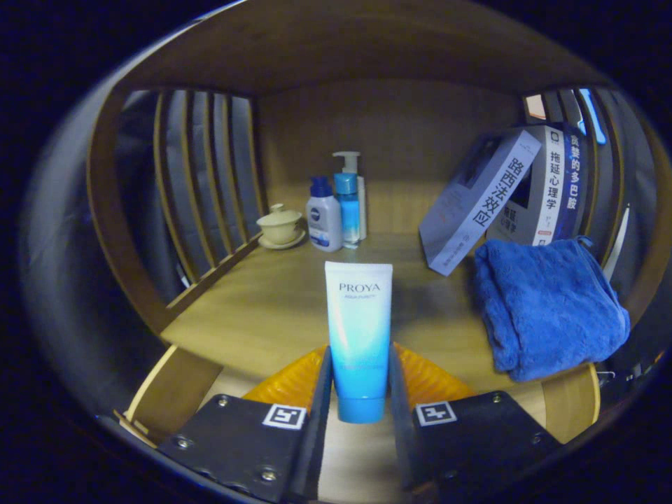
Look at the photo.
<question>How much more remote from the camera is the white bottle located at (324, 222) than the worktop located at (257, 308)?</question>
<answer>~9.8 cm</answer>
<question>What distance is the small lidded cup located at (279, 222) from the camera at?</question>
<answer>~38.9 cm</answer>
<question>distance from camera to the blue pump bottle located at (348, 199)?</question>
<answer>~35.9 cm</answer>
